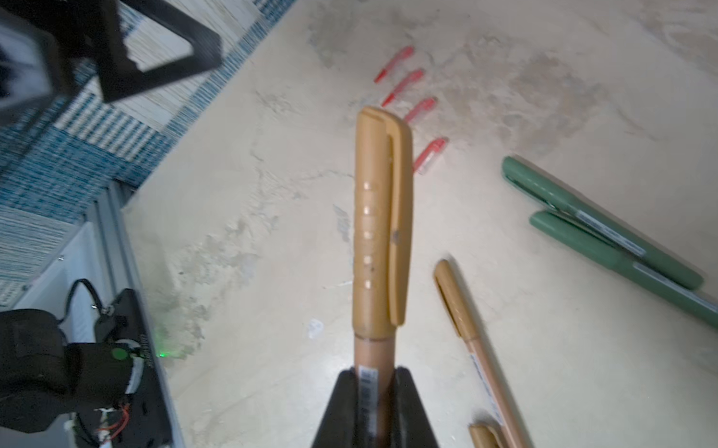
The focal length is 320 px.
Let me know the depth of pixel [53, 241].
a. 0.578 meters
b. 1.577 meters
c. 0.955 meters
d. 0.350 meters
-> a.
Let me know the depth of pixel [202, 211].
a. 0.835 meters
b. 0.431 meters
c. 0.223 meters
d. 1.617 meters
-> b.
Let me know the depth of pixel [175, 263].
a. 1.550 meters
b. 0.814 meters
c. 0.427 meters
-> c.
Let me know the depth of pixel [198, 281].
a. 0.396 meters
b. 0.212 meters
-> a.
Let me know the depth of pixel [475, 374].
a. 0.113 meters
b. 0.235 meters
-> b.
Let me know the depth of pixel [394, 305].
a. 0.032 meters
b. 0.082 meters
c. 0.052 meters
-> b.
